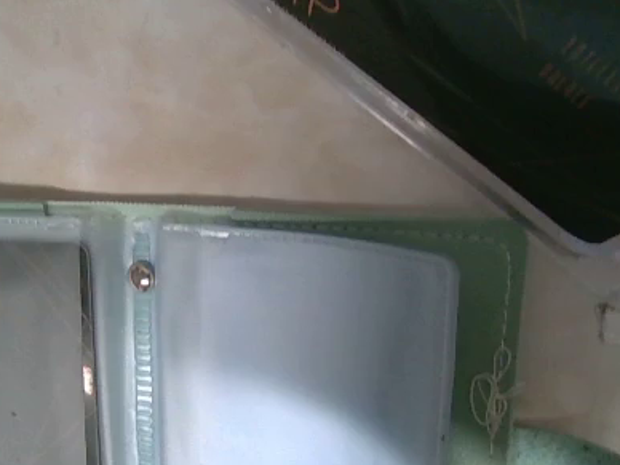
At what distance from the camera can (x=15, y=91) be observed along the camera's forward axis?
0.465ft

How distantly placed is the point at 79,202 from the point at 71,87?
0.025m

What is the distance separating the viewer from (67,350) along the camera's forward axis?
0.143 m

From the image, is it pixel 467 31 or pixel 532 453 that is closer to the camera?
pixel 467 31

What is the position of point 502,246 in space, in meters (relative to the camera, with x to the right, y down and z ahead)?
(0.036, 0.003, 0.120)

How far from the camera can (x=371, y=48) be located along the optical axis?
110mm

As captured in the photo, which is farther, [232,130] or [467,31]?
[232,130]

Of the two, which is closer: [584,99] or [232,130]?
[584,99]

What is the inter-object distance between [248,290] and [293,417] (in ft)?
0.096

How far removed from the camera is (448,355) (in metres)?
0.123

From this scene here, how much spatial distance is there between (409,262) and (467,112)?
32mm

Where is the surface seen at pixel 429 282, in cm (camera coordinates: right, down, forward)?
(2.3, 1.0, 12.3)

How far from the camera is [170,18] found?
5.22 inches

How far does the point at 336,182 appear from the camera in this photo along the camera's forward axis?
129 mm

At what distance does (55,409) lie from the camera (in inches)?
5.62

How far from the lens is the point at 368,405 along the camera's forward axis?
5.06 inches

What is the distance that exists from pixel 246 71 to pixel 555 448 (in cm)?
9.8

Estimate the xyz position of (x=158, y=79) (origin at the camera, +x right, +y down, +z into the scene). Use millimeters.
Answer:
(-32, -32, 134)

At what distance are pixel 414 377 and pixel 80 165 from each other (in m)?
0.086

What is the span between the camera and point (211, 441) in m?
0.139
